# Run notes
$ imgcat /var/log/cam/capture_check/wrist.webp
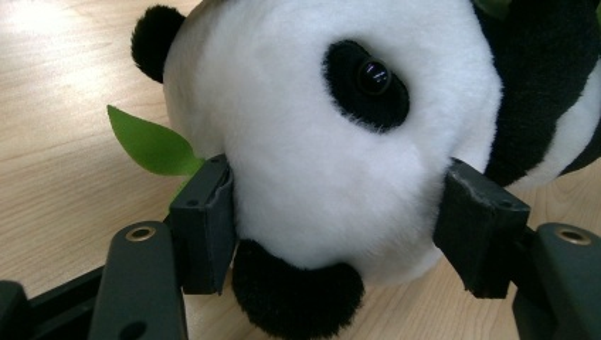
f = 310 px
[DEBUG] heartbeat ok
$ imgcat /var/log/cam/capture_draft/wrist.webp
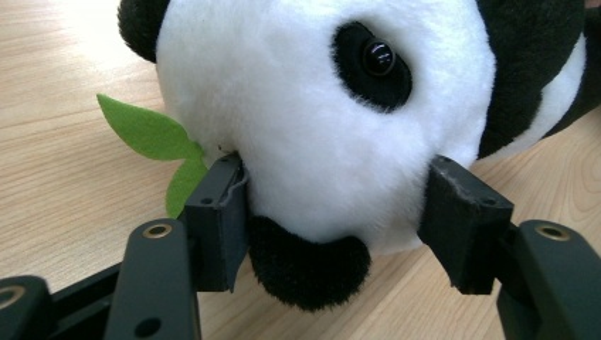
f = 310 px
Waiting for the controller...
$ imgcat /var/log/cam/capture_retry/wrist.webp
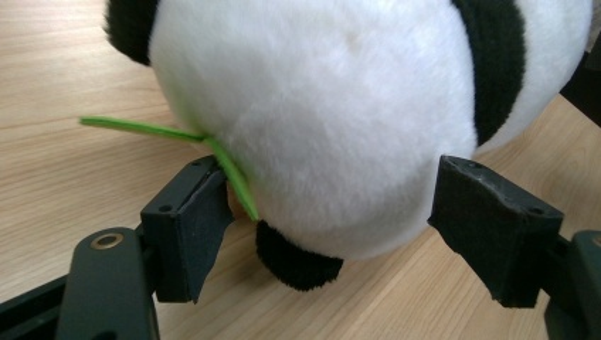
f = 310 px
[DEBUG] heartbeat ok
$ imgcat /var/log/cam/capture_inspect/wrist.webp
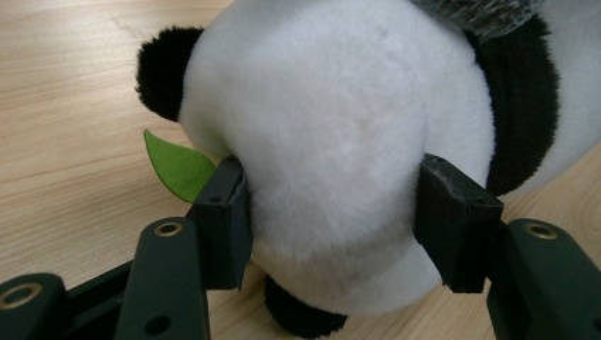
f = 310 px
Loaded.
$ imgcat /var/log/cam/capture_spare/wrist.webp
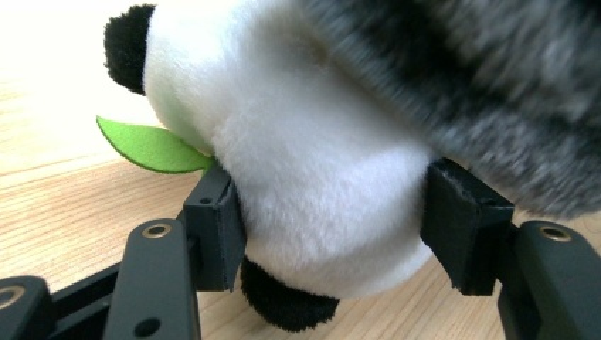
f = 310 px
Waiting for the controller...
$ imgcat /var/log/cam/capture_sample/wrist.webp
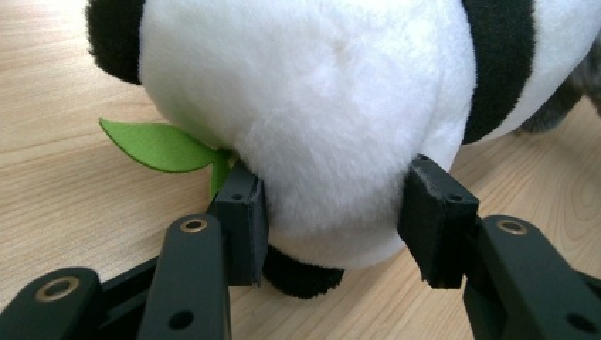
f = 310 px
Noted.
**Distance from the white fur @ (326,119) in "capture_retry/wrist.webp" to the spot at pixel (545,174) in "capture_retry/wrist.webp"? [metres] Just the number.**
0.298

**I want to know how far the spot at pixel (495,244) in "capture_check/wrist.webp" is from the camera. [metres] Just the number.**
0.061

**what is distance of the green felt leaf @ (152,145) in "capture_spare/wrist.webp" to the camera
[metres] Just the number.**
0.097

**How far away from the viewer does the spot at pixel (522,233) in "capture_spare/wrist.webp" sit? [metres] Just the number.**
0.062

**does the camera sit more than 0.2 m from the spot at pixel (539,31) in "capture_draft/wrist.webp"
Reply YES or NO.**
NO

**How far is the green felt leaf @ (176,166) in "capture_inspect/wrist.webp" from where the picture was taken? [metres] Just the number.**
0.101

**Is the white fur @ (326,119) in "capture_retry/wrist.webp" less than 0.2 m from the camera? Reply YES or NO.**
YES

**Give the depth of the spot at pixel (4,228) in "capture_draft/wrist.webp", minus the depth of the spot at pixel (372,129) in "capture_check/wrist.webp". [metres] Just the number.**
0.045

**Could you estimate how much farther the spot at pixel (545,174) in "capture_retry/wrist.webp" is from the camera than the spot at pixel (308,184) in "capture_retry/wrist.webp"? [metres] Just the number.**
0.185

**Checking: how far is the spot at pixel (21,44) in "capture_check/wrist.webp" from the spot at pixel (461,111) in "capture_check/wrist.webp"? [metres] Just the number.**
0.236

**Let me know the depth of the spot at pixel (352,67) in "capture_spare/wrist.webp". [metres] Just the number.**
0.078

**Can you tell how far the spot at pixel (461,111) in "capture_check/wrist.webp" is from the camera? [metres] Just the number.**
0.076

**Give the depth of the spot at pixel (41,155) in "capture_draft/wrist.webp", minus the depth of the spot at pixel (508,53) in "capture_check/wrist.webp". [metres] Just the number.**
0.049

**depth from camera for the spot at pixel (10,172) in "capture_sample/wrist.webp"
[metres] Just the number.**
0.127

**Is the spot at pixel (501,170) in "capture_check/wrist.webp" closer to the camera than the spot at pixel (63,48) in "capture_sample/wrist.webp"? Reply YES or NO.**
YES

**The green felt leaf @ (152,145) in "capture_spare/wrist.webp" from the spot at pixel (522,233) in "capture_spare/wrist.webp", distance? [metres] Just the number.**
0.101

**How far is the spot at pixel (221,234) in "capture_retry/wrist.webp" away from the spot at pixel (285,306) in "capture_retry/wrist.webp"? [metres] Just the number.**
0.066

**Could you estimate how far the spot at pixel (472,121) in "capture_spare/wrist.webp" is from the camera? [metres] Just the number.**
0.081

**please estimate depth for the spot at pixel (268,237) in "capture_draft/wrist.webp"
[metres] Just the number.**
0.083

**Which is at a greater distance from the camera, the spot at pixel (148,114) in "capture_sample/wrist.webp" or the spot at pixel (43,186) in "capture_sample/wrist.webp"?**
spot at pixel (148,114) in "capture_sample/wrist.webp"

